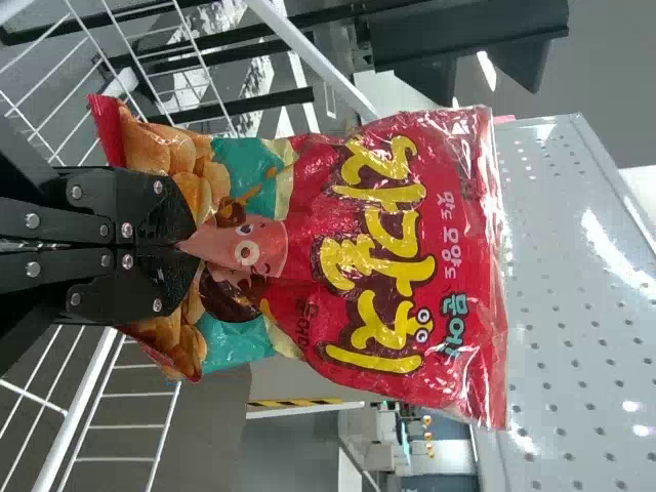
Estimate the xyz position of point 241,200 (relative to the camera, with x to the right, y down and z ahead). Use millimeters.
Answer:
(-42, -20, 187)

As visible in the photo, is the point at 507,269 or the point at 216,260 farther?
the point at 507,269

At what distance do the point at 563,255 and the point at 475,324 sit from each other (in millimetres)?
235

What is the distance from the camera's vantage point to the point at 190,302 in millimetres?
182

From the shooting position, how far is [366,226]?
0.572 feet

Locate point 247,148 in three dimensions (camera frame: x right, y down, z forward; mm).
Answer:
(-44, -49, 208)

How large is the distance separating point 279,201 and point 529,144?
1.307 feet

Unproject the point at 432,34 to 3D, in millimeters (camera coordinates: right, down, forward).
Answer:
(371, -784, 1498)

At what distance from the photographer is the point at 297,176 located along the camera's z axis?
181mm

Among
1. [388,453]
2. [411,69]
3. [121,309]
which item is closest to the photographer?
[121,309]

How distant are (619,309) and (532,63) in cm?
156.3

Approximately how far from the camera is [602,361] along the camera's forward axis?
30.0cm

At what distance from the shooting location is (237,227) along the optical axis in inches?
6.62

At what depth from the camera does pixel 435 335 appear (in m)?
0.175

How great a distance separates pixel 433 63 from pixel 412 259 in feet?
5.142

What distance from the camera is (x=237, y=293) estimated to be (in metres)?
0.177

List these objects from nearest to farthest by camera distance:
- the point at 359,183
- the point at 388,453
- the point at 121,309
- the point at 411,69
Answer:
the point at 121,309
the point at 359,183
the point at 411,69
the point at 388,453

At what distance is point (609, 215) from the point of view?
38.4 cm

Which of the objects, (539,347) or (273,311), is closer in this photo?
(273,311)

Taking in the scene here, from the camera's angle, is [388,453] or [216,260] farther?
[388,453]

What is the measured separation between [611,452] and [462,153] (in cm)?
22.6

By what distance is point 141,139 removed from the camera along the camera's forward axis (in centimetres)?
18.6

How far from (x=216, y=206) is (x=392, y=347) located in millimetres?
104
